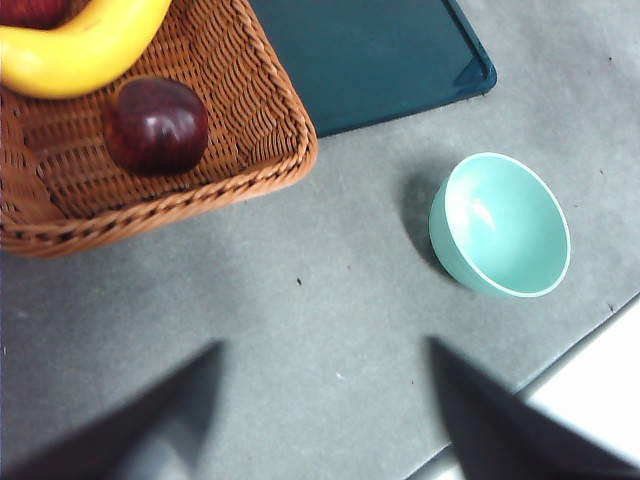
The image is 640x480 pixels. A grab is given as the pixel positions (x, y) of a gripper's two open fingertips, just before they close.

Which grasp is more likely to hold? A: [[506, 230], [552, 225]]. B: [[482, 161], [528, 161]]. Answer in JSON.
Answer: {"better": "A", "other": "finger_hits_object"}

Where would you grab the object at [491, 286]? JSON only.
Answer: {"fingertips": [[452, 151], [470, 198]]}

